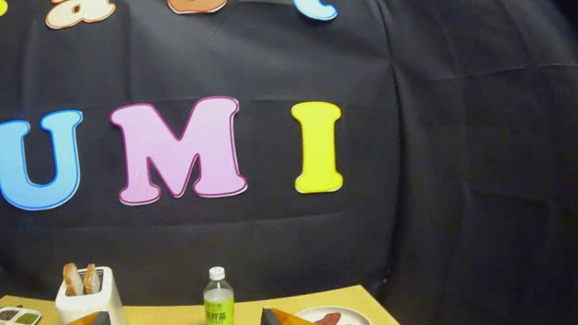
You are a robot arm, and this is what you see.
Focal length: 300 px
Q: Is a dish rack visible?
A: no
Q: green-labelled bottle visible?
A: yes
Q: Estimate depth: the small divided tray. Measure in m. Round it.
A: 0.38
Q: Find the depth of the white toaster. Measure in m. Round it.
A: 0.40
